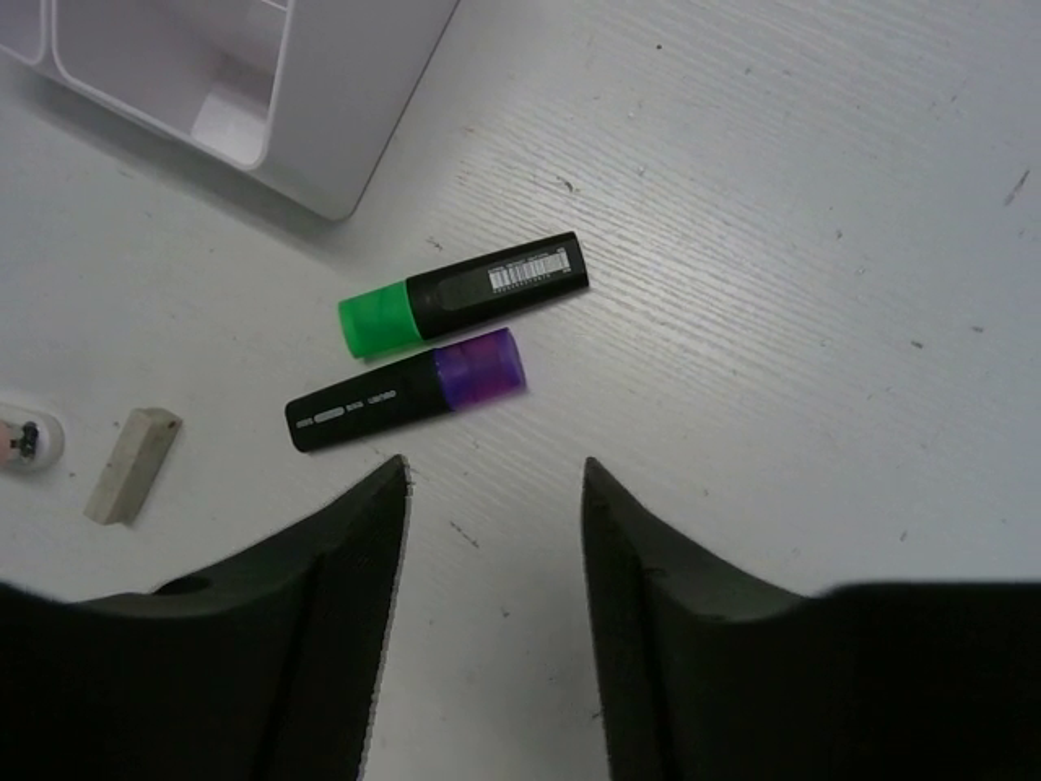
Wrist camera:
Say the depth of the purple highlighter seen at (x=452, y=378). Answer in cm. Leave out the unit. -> 25.9
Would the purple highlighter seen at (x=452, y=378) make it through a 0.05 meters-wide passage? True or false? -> true
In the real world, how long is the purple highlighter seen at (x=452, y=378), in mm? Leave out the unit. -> 104
